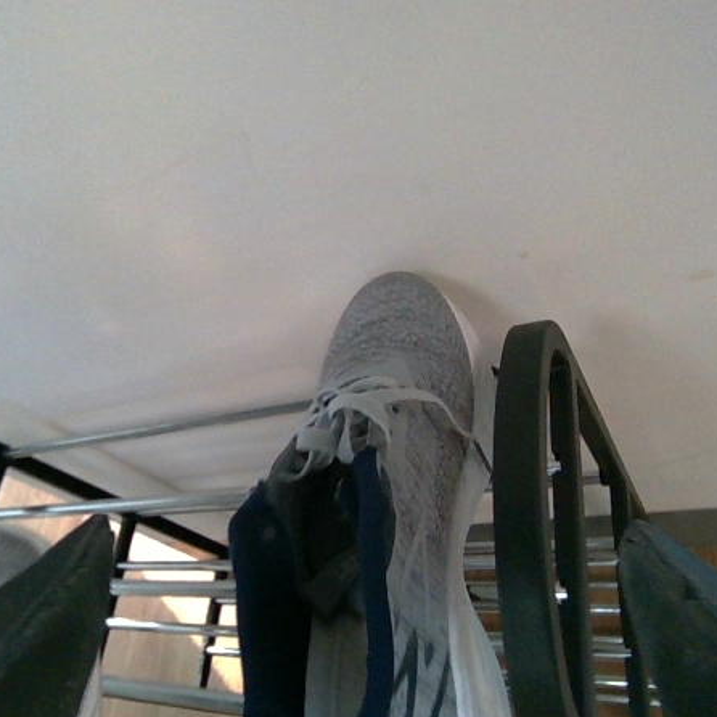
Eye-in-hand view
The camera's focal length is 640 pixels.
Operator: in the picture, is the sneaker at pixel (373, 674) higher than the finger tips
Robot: no
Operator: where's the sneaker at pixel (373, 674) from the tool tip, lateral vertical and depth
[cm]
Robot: right: 0.9, down: 9.9, forward: 4.8
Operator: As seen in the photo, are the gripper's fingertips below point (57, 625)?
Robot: no
